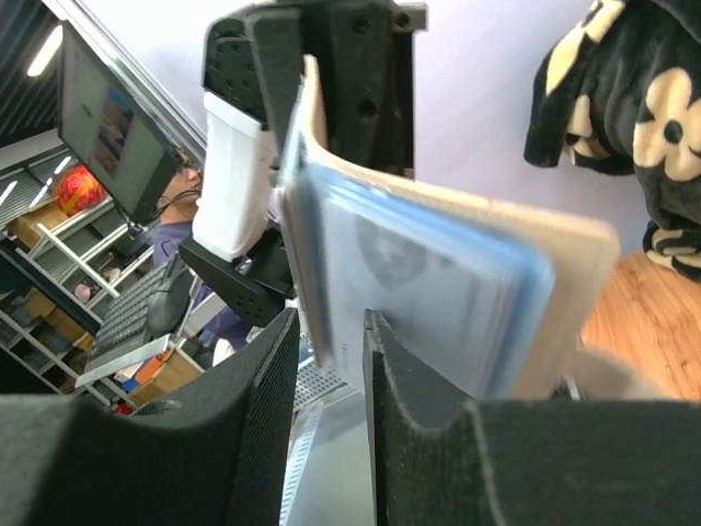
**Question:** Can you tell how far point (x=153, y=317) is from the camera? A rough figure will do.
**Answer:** 58 cm

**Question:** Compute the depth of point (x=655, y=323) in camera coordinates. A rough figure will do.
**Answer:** 53 cm

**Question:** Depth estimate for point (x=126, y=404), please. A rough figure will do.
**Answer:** 402 cm

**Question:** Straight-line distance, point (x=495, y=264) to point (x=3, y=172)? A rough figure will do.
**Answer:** 493 cm

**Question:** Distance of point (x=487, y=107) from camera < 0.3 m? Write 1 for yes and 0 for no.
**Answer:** 0

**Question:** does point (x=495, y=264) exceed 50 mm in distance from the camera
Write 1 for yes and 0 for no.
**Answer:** 1

